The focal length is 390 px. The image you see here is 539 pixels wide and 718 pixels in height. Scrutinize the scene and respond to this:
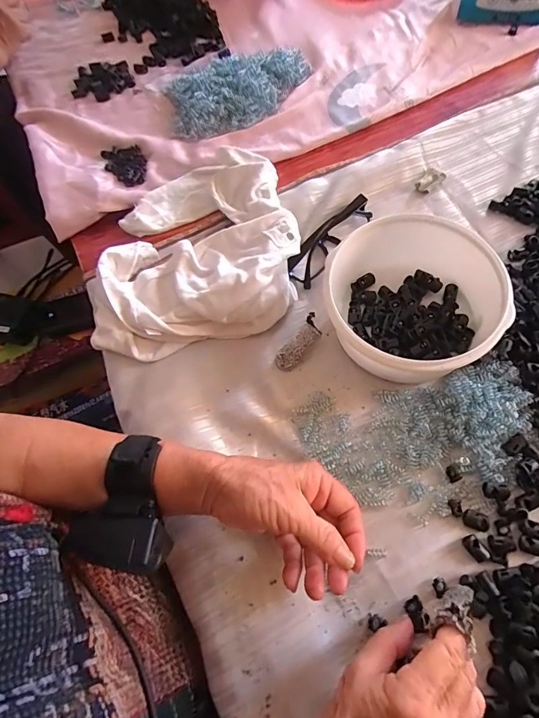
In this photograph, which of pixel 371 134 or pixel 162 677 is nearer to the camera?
pixel 162 677

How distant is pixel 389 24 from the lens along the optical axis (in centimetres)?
63.0

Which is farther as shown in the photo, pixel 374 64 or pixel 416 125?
pixel 374 64

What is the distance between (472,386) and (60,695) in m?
0.366

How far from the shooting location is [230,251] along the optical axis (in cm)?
44.4

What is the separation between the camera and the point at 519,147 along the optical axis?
1.551 feet

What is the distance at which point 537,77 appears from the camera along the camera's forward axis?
538 mm

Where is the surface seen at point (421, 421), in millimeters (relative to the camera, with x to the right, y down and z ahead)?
(143, 57, 359)

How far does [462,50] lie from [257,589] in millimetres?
774

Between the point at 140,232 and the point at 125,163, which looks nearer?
the point at 140,232

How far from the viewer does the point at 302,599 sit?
321 millimetres

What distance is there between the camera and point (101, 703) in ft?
0.878

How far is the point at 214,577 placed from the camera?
1.103ft

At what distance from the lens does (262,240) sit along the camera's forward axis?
0.431m

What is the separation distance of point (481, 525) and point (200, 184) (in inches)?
20.07

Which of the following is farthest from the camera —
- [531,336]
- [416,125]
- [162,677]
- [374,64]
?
[374,64]

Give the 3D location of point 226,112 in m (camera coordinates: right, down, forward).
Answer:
(-0.063, -0.376, 0.587)

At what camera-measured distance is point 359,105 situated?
0.560 meters

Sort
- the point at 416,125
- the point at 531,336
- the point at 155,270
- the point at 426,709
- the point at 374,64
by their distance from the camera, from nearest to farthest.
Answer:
the point at 426,709
the point at 531,336
the point at 155,270
the point at 416,125
the point at 374,64

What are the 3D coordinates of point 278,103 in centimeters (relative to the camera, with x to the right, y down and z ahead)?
(1.6, -39.5, 58.8)

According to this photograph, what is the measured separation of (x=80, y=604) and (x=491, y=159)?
0.633 metres

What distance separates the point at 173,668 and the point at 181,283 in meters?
0.339

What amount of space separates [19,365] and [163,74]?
602 millimetres
